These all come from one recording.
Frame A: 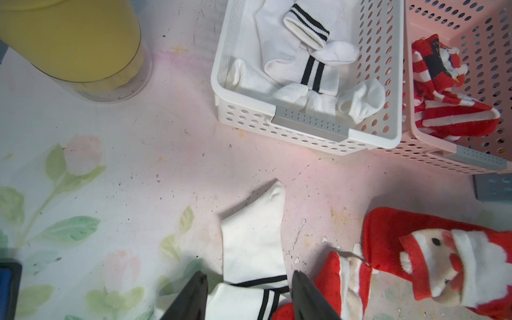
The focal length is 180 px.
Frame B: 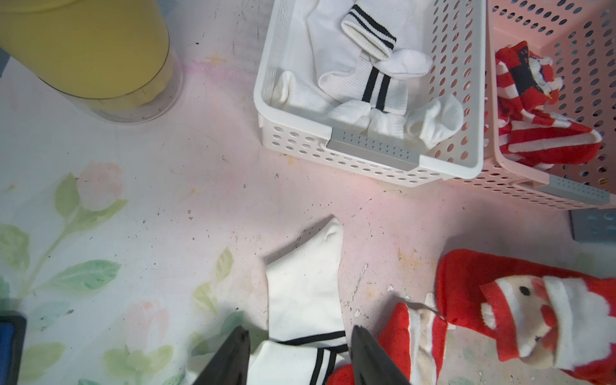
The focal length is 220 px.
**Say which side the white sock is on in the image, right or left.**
right

